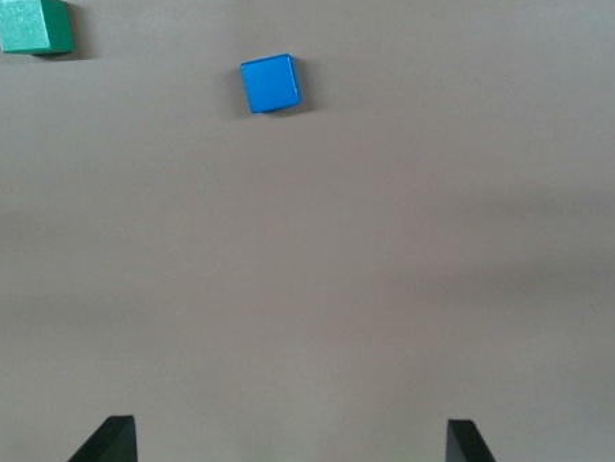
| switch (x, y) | Can't see any switch. |
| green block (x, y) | (x=30, y=23) |
